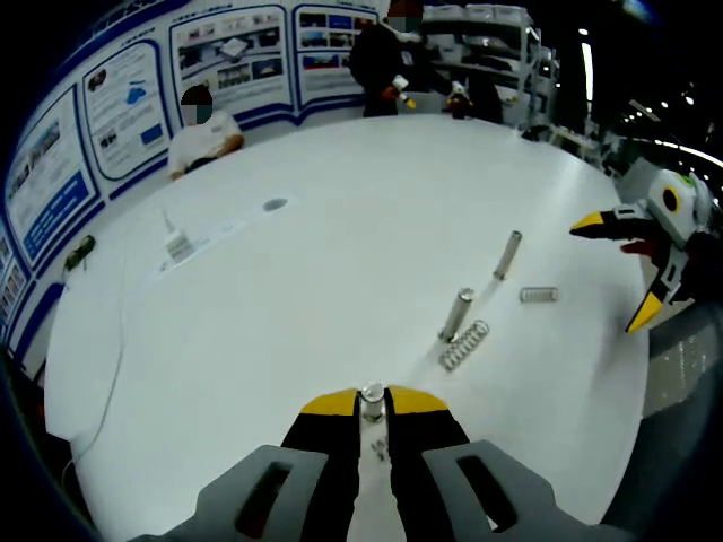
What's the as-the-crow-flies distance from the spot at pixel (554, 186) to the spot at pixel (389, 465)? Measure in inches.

27.1 in

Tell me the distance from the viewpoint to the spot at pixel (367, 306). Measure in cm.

22.0 cm

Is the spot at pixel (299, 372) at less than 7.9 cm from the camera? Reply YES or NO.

NO

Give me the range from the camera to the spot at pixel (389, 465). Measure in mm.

124 mm

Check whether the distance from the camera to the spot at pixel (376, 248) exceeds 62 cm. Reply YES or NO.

NO

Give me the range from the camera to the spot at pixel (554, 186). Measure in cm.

45.6 cm

